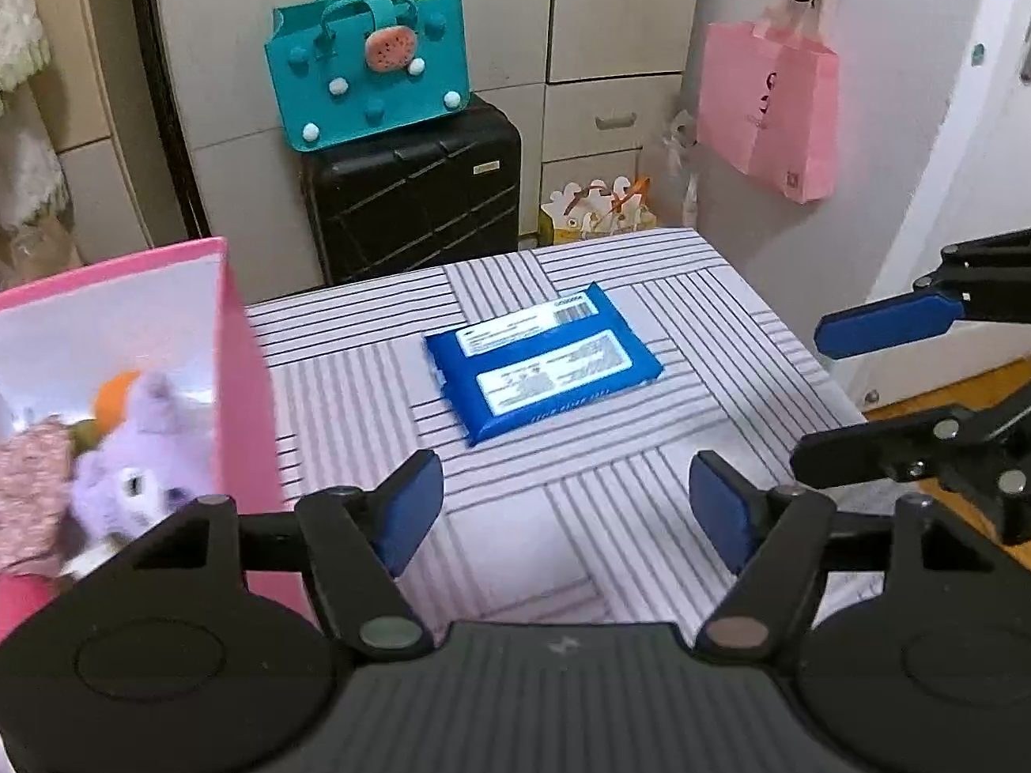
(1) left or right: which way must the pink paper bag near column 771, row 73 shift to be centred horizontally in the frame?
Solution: left
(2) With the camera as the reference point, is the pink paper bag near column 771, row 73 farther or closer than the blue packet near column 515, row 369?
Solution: farther
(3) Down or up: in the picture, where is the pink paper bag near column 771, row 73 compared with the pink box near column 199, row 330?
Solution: up
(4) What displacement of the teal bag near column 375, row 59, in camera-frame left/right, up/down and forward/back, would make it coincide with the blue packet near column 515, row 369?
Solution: right 23.2 centimeters, down 39.8 centimeters, back 39.3 centimeters
